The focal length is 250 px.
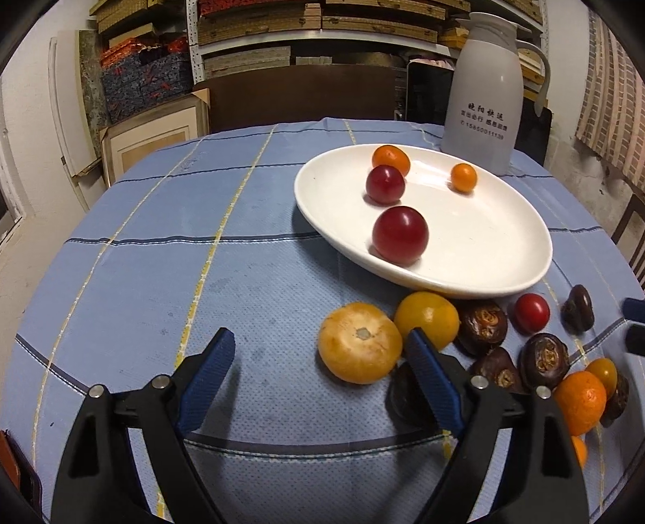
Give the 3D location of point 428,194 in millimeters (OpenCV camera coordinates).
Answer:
(119, -77, 258)

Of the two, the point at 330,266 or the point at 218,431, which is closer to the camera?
the point at 218,431

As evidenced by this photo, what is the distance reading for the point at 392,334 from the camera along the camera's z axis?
0.12m

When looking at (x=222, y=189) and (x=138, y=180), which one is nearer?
(x=222, y=189)

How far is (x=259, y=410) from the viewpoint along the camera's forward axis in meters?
0.12

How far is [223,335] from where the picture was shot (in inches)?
4.10

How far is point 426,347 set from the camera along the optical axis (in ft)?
0.31

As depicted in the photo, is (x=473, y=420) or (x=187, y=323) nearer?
(x=473, y=420)

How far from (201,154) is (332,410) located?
0.45 m

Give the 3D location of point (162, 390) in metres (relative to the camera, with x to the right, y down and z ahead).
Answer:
(-0.053, 0.042, 0.062)

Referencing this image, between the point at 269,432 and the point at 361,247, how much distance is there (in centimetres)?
14.2

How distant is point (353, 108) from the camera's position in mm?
952

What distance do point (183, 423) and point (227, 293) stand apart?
12.1 cm

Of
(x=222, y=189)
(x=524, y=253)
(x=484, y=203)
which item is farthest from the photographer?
(x=222, y=189)

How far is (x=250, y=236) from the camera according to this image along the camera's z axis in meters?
0.22

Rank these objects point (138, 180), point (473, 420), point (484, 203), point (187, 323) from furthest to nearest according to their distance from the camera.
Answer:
1. point (138, 180)
2. point (484, 203)
3. point (187, 323)
4. point (473, 420)

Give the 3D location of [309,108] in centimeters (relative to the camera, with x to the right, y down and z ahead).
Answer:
(-5.5, -66.6, 93.7)

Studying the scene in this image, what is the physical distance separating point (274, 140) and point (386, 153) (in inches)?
9.81

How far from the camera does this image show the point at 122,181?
1.119 ft

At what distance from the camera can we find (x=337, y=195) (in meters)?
0.24

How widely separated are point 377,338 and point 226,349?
0.233ft

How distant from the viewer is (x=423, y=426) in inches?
3.76

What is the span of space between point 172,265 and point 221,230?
5.9cm
